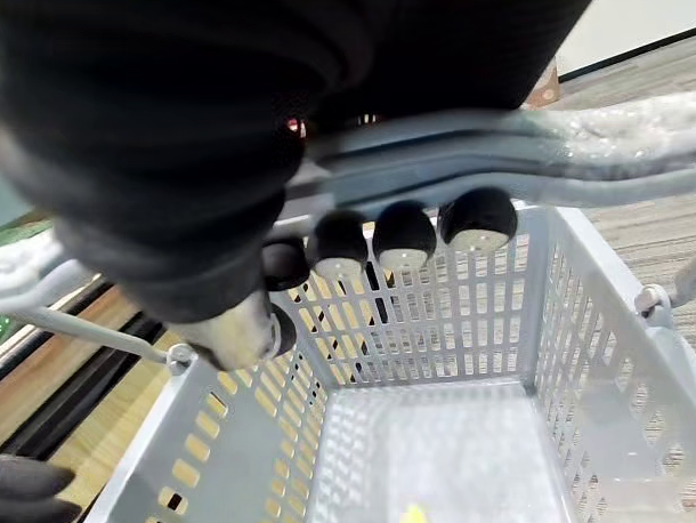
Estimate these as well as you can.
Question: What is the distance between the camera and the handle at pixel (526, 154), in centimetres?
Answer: 7.7 centimeters.

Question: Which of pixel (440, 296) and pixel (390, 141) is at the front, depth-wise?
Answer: Pixel (390, 141).

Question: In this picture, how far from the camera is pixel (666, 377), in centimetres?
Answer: 12.5 centimeters.

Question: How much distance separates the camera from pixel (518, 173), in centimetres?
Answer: 7.9 centimeters.

